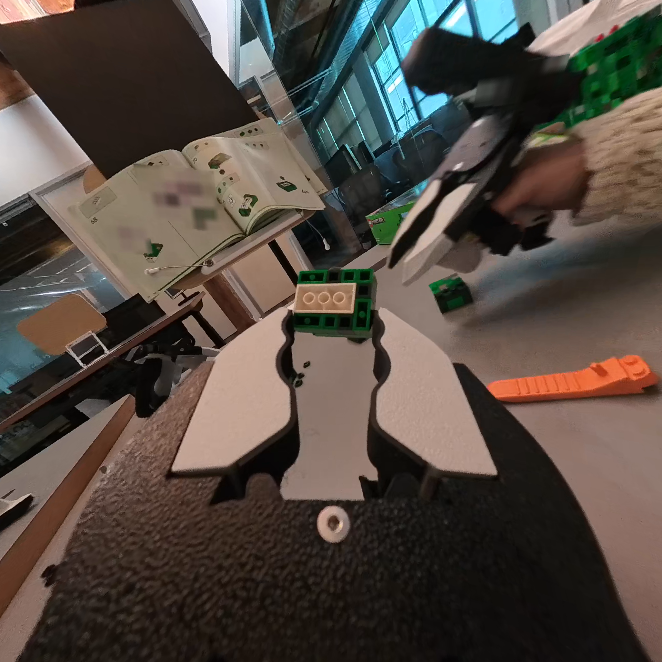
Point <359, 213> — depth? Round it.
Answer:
3.4 metres.
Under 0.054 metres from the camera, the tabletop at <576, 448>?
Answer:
No.
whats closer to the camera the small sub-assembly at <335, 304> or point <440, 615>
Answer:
Point <440, 615>.
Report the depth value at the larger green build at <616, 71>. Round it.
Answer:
0.3 metres.
